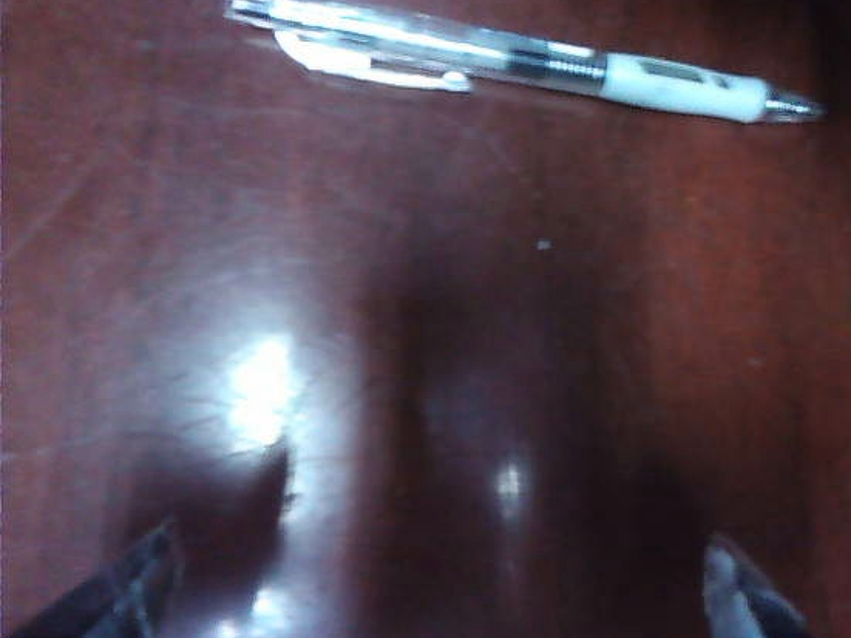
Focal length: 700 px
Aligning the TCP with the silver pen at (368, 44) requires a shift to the left.
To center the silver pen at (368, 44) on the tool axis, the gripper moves 2.4 cm to the left and 5.0 cm up.
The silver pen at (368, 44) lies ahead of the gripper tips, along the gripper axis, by 10.4 cm.
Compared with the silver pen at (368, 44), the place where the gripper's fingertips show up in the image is lower.
